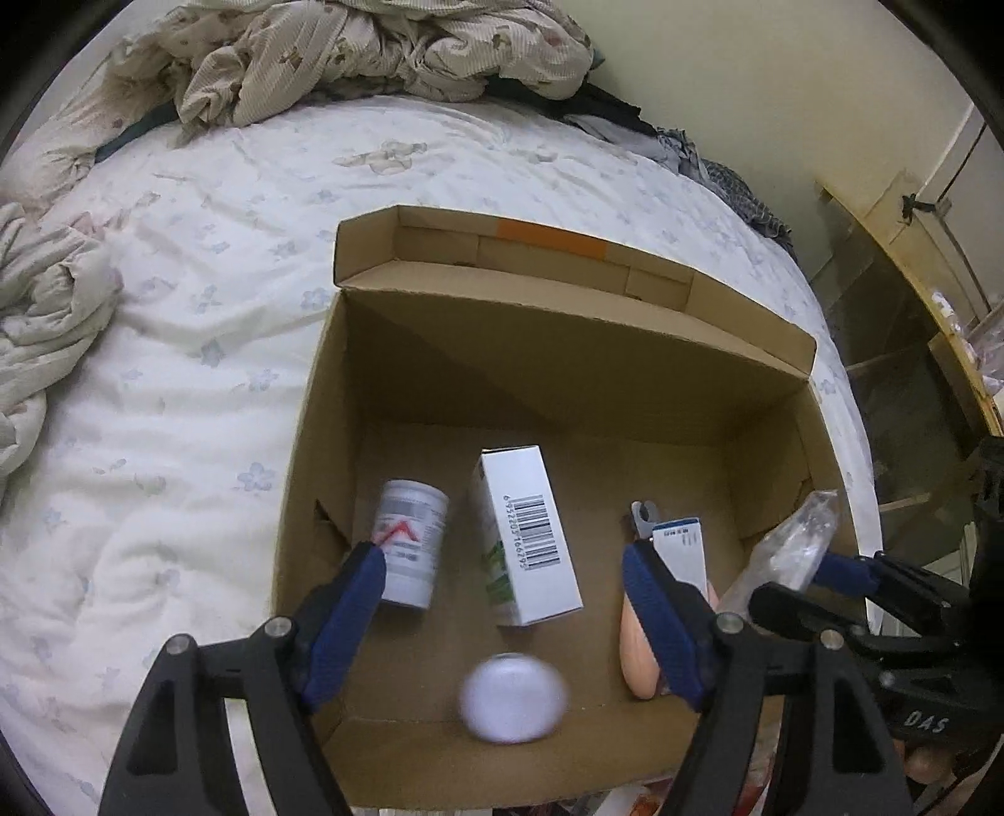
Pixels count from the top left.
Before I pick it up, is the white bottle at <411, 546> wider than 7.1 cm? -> no
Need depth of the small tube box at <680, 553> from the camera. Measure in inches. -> approximately 7.2 in
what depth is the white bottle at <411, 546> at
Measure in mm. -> approximately 166 mm
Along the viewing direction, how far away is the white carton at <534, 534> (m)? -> approximately 0.159 m
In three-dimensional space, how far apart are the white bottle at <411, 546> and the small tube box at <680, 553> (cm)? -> approximately 13.5 cm
